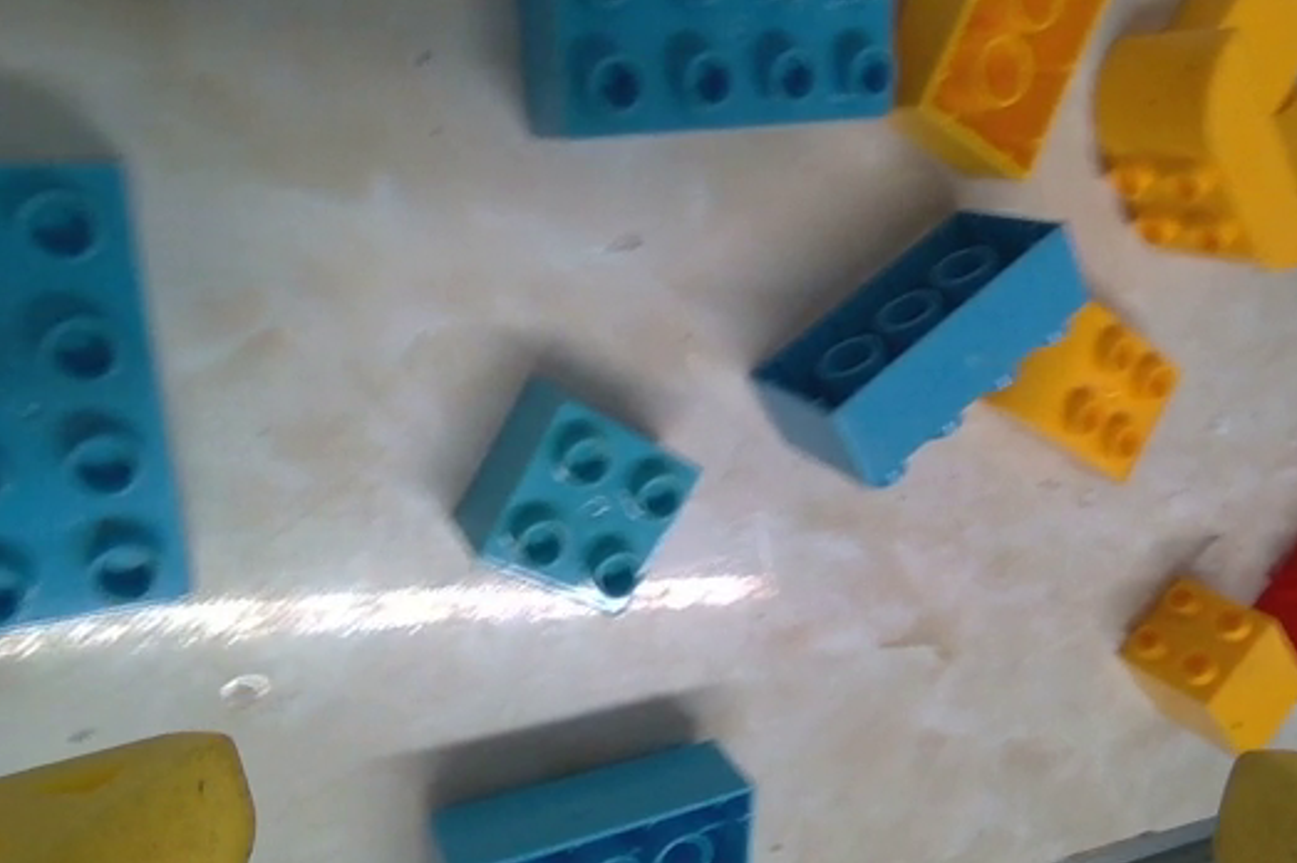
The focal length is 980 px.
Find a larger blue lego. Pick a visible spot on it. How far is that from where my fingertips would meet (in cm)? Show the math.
Where the fingertips would meet: at (735, 790), depth ≈ 9.4 cm
Larger blue lego: at (63, 487), depth ≈ 13.3 cm
Ahead = object depth - fingertip depth = 13.3 - 9.4 = 3.9 cm
Right of the fingertips ≈ -9.2 cm
Down from the fingertips ≈ -2.7 cm
Distance = √(ahead² + right² + down²) = √(3.9² + (-9.2)² + (-2.7)²) = 10.4 cm
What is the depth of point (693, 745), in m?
0.22
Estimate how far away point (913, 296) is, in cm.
20.3
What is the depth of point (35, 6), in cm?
13.4
